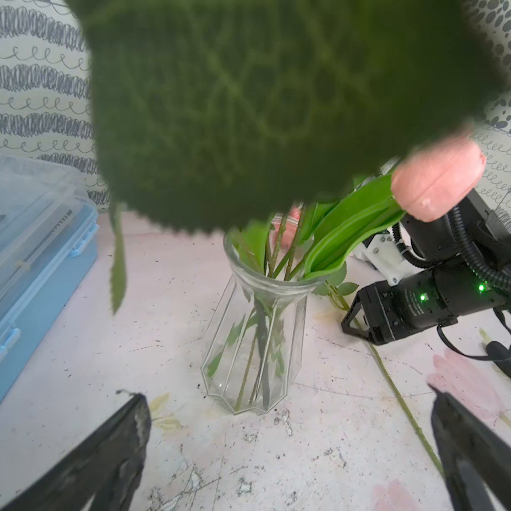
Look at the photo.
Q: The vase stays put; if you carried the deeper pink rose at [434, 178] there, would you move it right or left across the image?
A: Left
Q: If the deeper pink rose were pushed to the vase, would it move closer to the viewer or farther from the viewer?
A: Farther
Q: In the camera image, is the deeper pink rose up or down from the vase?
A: Up
